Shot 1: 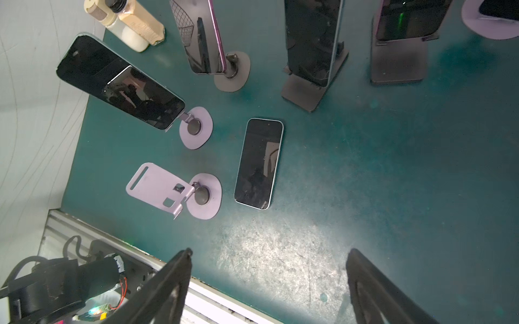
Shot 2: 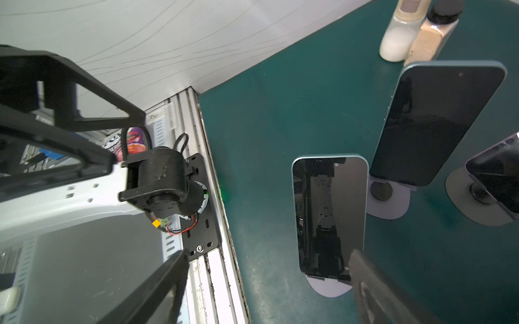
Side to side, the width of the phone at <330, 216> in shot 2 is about 70 millimetres.
